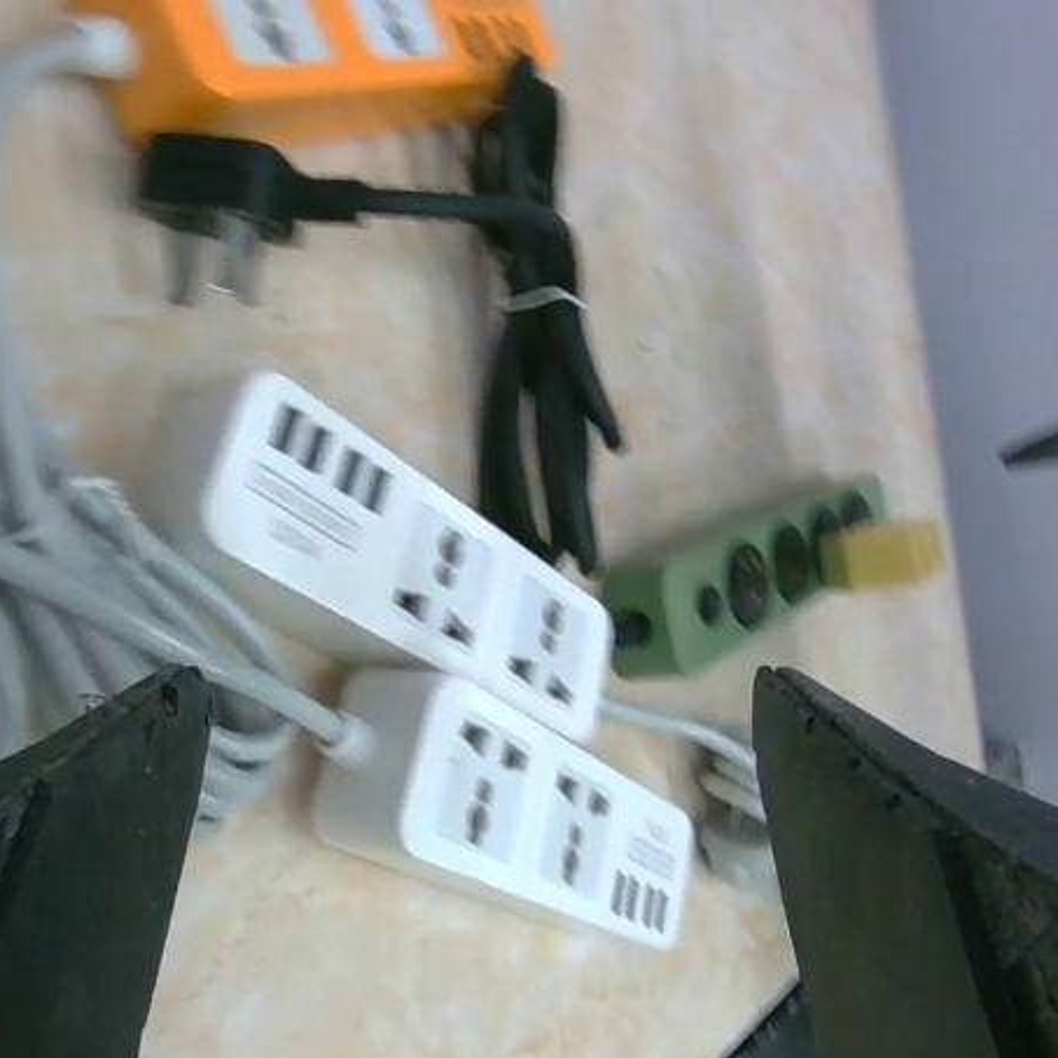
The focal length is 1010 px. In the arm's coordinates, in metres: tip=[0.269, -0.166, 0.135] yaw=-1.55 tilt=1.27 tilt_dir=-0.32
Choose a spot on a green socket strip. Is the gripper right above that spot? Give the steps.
Green socket strip: at (690, 596)
Where the gripper would land: (87, 734)
Gap right in the picture ≈ 0.221 m
Gap up in the picture ≈ 0.062 m
Picture right, in the arm's axes = (cos(yaw), sin(yaw)) = (cos(-1.55), sin(-1.55)) = (0.021, -1.000)
Picture up, in the arm's axes = (-sin(yaw), cos(yaw)) = (1.000, 0.021)
Move = gap right × picture right + gap up × picture up = 0.221 × (0.021, -1.000) + 0.062 × (1.000, 0.021) = (0.067, -0.220) m
Goal = tip + move = (0.269, -0.166) + (0.067, -0.220) = (0.336, -0.386) m
Length of the move = √(0.067² + (-0.220)²) = 0.230 m
Lined up (within 0.02 m)? 0.230 ≥ 0.02, so no
